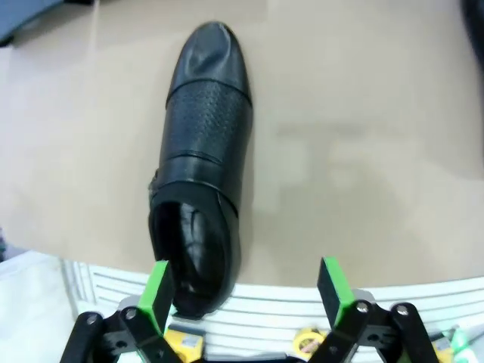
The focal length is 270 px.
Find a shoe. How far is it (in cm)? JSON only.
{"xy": [195, 187], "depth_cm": 19.7}
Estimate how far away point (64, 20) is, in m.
0.29
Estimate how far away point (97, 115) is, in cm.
30.1
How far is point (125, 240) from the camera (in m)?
0.32
